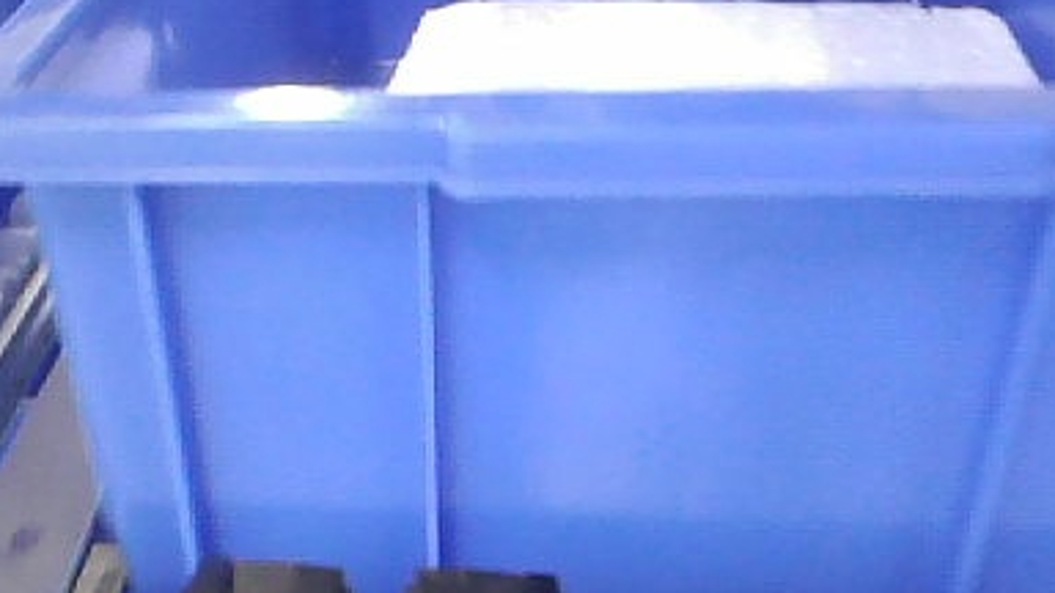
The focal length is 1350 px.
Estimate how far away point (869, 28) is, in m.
0.552
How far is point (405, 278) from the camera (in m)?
0.323
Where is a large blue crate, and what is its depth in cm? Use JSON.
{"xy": [644, 286], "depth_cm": 31.7}
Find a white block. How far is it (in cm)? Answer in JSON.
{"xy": [712, 48], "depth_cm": 54.3}
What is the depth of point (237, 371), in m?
0.348
